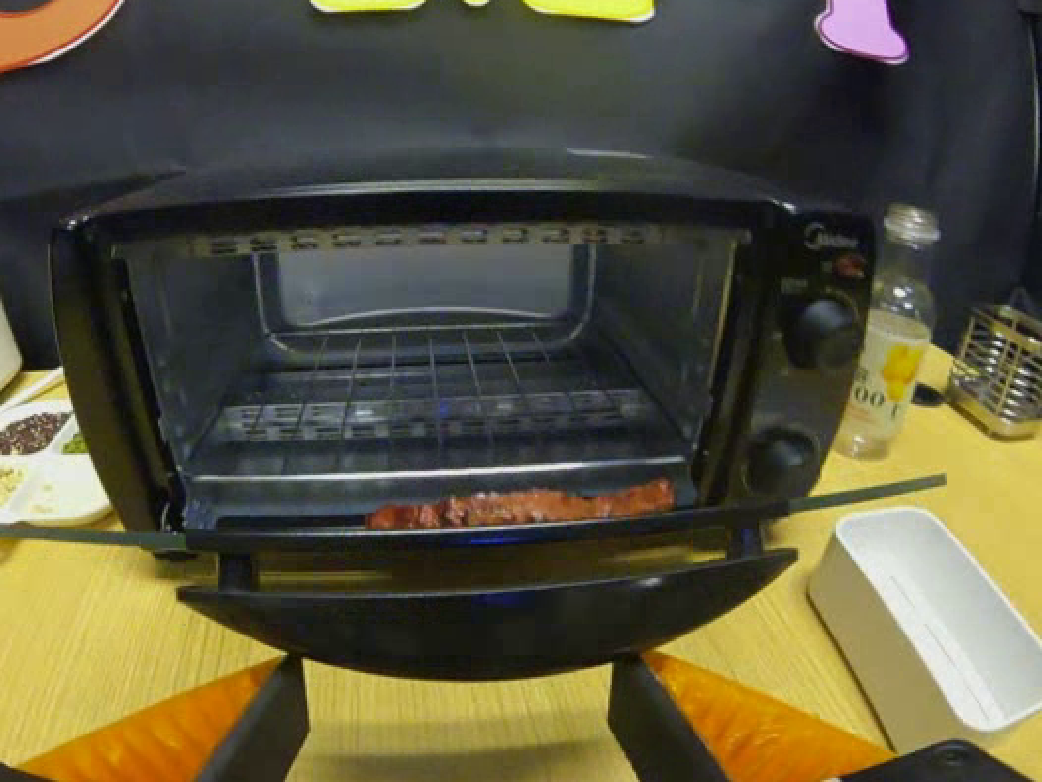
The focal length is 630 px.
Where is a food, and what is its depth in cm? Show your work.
Location: (537, 507)
Edge pixels: (367, 519), (675, 495)
Span in pixels = √((675 - 367)² + (519 - 495)²) = 309 px
Actual span ≈ 13.6 cm
Distance from the camera = focal length · actual span / span in pixels = 630 · 13.6 / 309 = 27.7 cm
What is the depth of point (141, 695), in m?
0.208
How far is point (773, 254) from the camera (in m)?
0.210
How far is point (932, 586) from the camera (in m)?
0.227
